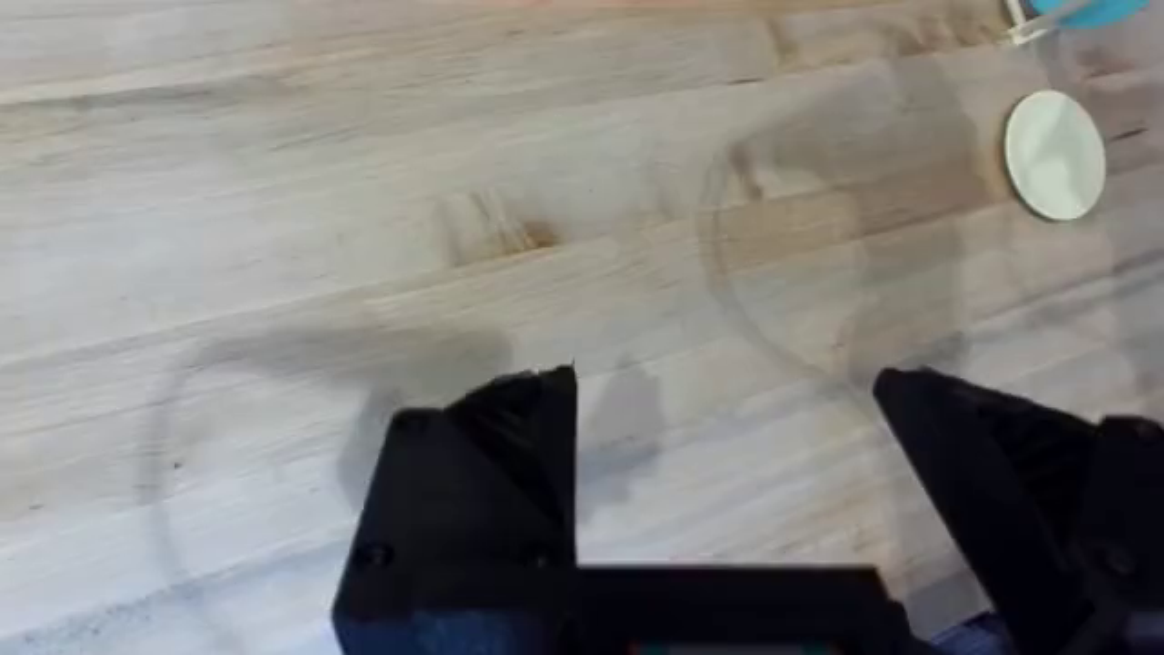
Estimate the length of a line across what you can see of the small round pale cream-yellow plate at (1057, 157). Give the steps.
True size ≈ 11.4 cm
Edge pixels: (1054, 91), (1054, 219)
Size in the image = 219 − 91 = 128 px
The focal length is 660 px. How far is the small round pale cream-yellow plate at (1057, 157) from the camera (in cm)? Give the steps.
Depth = focal length × true size ÷ size in the image = 660 × 11.4 ÷ 128 = 58.8 cm
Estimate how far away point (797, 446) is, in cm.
48.8
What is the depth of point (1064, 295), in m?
0.579
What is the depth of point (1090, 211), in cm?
59.5
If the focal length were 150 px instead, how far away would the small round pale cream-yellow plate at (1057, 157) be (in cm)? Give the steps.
Depth = focal length × true size ÷ size in the image = 150 × 11.4 ÷ 128 = 13.4 cm
